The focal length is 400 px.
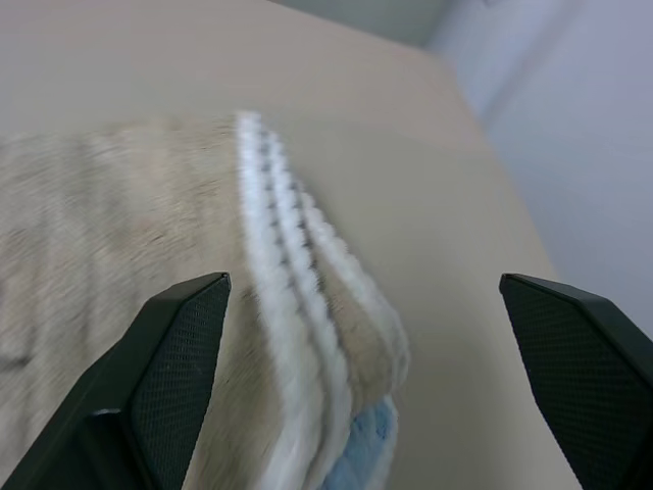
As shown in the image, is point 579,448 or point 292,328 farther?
point 292,328

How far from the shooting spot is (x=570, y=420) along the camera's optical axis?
74 mm

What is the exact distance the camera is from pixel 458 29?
2.853ft

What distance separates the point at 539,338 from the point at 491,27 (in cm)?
86.8

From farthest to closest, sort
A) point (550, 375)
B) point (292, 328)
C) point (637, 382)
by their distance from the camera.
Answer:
point (292, 328)
point (550, 375)
point (637, 382)

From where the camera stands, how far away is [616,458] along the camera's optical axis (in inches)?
2.49

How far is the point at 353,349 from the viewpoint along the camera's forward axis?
0.132 metres

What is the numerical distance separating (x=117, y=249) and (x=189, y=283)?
1.73 inches

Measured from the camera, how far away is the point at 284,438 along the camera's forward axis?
106 millimetres

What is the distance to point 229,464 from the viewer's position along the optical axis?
0.348 feet

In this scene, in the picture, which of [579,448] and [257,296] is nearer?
[579,448]

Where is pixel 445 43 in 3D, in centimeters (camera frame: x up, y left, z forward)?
(46.1, -28.5, 91.1)

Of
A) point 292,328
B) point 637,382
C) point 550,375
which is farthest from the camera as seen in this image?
point 292,328

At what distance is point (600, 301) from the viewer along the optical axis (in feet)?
0.243

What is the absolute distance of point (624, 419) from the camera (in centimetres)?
6.2

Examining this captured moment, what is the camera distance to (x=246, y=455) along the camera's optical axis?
0.350 ft

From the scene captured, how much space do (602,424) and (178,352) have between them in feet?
0.239

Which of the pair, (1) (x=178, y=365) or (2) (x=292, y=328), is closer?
(1) (x=178, y=365)

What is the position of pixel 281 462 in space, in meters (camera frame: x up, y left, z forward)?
(-0.056, 0.010, 0.103)

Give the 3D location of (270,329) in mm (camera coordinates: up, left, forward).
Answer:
(-26, 15, 124)

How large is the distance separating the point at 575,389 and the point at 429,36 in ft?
3.463
